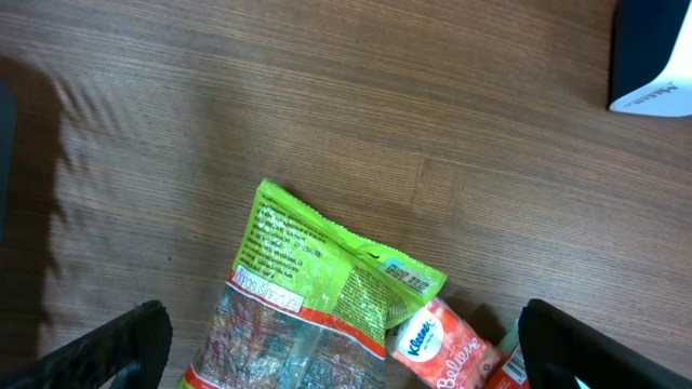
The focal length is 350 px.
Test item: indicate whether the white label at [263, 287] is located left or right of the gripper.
left

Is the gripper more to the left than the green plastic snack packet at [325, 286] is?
no

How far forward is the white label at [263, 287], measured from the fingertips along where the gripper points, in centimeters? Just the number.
10.4

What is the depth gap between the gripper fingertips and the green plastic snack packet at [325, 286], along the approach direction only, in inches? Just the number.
4.1

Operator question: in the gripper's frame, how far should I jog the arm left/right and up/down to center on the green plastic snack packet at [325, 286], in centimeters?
1.2 left and 7.7 down

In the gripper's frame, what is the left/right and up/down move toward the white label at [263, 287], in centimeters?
5.3 left and 7.9 down

